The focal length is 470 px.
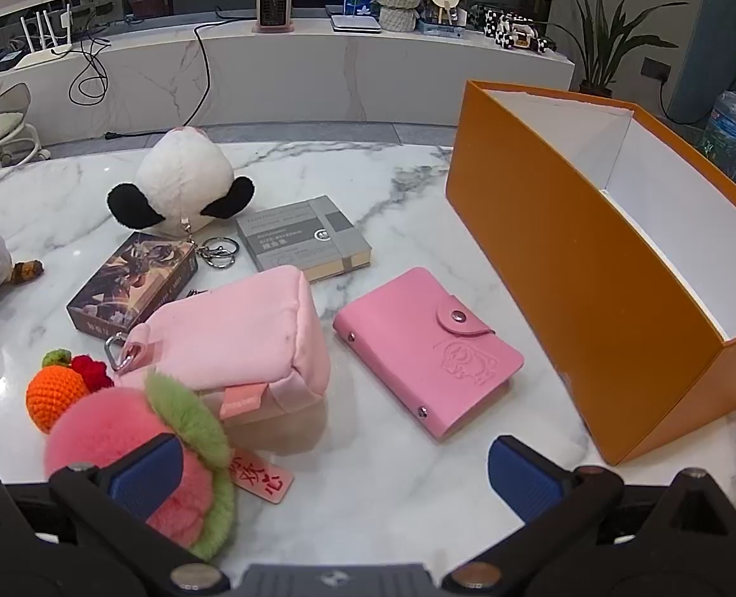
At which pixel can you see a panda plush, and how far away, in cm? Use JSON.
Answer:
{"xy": [184, 184], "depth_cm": 33.0}

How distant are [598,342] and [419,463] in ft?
0.42

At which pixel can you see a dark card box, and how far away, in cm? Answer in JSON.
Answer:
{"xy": [133, 280], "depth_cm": 29.5}

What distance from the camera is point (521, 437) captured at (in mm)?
265

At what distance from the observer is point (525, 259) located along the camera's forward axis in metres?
0.33

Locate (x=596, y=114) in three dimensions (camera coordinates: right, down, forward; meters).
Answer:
(0.231, -0.186, 0.416)

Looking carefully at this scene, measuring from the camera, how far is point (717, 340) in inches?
6.83

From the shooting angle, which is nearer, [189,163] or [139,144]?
[189,163]

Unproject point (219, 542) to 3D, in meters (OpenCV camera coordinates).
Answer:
(-0.066, 0.111, 0.190)

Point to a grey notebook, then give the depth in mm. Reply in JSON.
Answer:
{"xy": [305, 238], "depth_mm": 352}

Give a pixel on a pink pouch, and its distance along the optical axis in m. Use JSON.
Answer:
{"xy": [238, 337], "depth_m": 0.228}

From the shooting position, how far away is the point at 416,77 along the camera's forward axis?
4.574ft

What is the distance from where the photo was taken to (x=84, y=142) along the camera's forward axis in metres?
1.32

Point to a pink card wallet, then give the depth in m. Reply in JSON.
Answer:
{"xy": [429, 353], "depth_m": 0.279}

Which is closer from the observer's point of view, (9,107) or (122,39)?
(9,107)

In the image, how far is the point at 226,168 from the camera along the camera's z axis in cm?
35.8

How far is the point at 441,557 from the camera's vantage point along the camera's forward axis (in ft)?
0.69

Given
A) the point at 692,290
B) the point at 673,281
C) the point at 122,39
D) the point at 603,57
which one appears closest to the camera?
the point at 673,281

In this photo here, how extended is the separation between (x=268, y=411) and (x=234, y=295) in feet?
0.25

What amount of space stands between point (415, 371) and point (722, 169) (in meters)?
2.19

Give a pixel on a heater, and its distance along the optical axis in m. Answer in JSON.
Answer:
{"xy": [276, 3], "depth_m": 1.172}

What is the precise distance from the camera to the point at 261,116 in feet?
4.64

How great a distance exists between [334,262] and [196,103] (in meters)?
1.27
